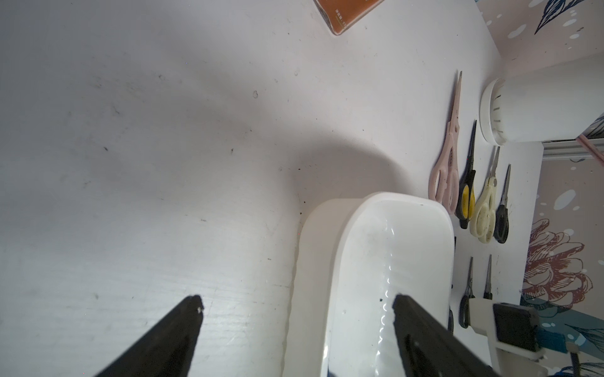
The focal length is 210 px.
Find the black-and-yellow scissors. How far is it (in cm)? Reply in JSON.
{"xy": [466, 202], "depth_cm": 35.2}
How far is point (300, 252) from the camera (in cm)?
19.2
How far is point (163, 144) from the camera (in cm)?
14.0
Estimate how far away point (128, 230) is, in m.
0.132
